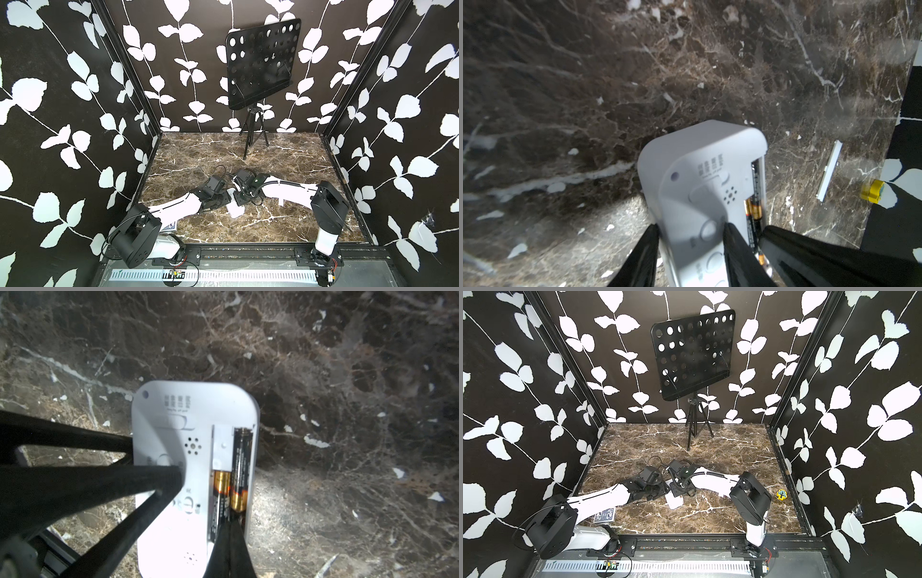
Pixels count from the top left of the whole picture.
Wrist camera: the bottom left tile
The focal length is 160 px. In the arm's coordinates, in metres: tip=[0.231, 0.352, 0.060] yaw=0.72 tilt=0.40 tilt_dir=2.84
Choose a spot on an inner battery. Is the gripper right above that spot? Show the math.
Inner battery: at (221, 487)
Spot straight below the gripper: (240, 493)
Error right in the image ~ -0.005 m
Error up in the image ~ 0.024 m
Image right, in the arm's axes = (cos(yaw), sin(yaw)) = (cos(0.72), sin(0.72)) = (0.752, 0.659)
Image up, in the arm's axes = (-sin(yaw), cos(yaw)) = (-0.659, 0.752)
Move = error right * image right + error up * image up = -0.005 * (0.752, 0.659) + 0.024 * (-0.659, 0.752) = (-0.020, 0.015) m
New position = tip + move = (0.231, 0.352) + (-0.020, 0.015) = (0.211, 0.367) m
Length of the move = sqrt((-0.020)**2 + 0.015**2) = 0.025 m
Lined up (within 0.02 m)? 0.025 >= 0.02, so no
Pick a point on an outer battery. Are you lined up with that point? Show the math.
Outer battery: at (242, 459)
Spot straight below the gripper: (240, 493)
Error right in the image ~ 0.007 m
Error up in the image ~ 0.040 m
Image right, in the arm's axes = (cos(yaw), sin(yaw)) = (cos(0.72), sin(0.72)) = (0.752, 0.659)
Image up, in the arm's axes = (-sin(yaw), cos(yaw)) = (-0.659, 0.752)
Move = error right * image right + error up * image up = 0.007 * (0.752, 0.659) + 0.040 * (-0.659, 0.752) = (-0.021, 0.035) m
New position = tip + move = (0.231, 0.352) + (-0.021, 0.035) = (0.210, 0.387) m
Length of the move = sqrt((-0.021)**2 + 0.035**2) = 0.041 m
Lined up (within 0.02 m)? 0.041 >= 0.02, so no
